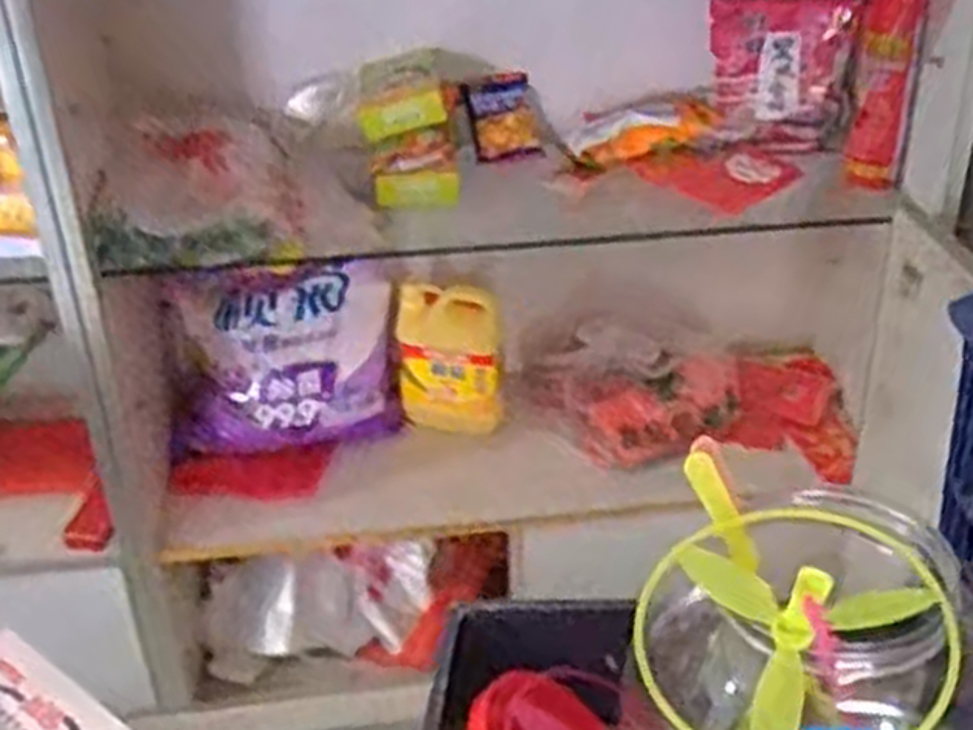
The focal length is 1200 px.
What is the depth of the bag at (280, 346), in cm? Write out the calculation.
Opposite edges: (173, 357), (393, 357)
Physical size ~ 29.8 cm
Size in the image = 393 - 173 = 220 px
Distance = focal length * physical size / size in the image = 1200 * 29.8 / 220 = 162.5 cm
